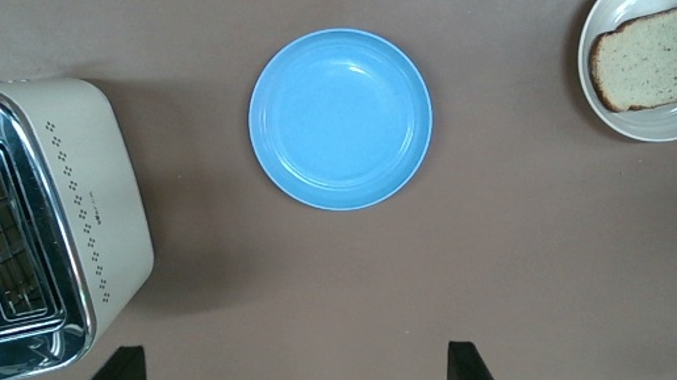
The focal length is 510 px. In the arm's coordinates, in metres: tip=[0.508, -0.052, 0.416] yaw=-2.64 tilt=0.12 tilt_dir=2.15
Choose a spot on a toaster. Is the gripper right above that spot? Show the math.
Toaster: at (26, 157)
Where the gripper would land: (320, 140)
Offset right in the picture ~ -0.226 m
Offset up in the picture ~ 0.020 m (measured in the arm's xy plane; from this camera angle, the point appears below the landing spot)
Picture right, in the arm's axes = (cos(yaw), sin(yaw)) = (cos(-2.64), sin(-2.64)) = (-0.877, -0.481)
Picture up, in the arm's axes = (-sin(yaw), cos(yaw)) = (0.481, -0.877)
Move = offset right * picture right + offset up * picture up = -0.226 * (-0.877, -0.481) + 0.020 * (0.481, -0.877) = (0.208, 0.091) m
Goal = tip + move = (0.508, -0.052) + (0.208, 0.091) = (0.716, 0.039) m
Distance to move = sqrt(0.208**2 + 0.091**2) = 0.227 m
Lined up (within 0.02 m)? 0.227 >= 0.02, so no
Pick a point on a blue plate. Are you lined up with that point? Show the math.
Blue plate: at (342, 116)
Where the gripper would land: (320, 140)
Offset right in the picture ~ 0.025 m
Offset up in the picture ~ 0.026 m
Picture right, in the arm's axes = (cos(yaw), sin(yaw)) = (cos(-2.64), sin(-2.64)) = (-0.877, -0.481)
Picture up, in the arm's axes = (-sin(yaw), cos(yaw)) = (0.481, -0.877)
Move = offset right * picture right + offset up * picture up = 0.025 * (-0.877, -0.481) + 0.026 * (0.481, -0.877) = (-0.009, -0.035) m
Goal = tip + move = (0.508, -0.052) + (-0.009, -0.035) = (0.499, -0.087) m
Distance to move = sqrt((-0.009)**2 + (-0.035)**2) = 0.036 m
Lined up (within 0.02 m)? 0.036 >= 0.02, so no
